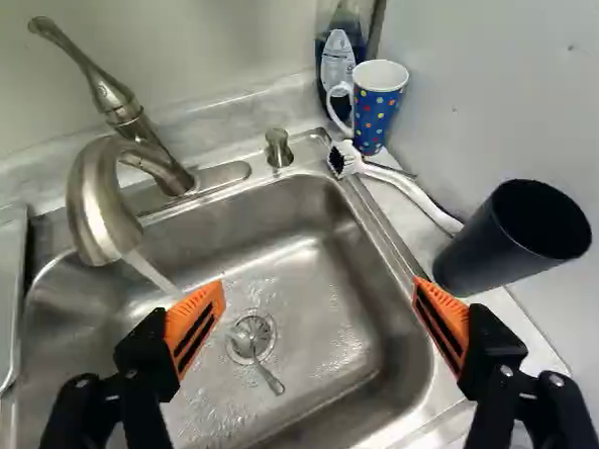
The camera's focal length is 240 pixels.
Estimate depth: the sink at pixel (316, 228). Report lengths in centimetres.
57.3 centimetres
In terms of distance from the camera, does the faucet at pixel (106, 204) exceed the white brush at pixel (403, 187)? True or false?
false
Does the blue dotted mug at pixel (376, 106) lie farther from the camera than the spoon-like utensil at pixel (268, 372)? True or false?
false
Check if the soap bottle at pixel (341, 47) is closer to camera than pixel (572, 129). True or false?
false
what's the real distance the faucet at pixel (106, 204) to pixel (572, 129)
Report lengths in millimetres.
423 millimetres
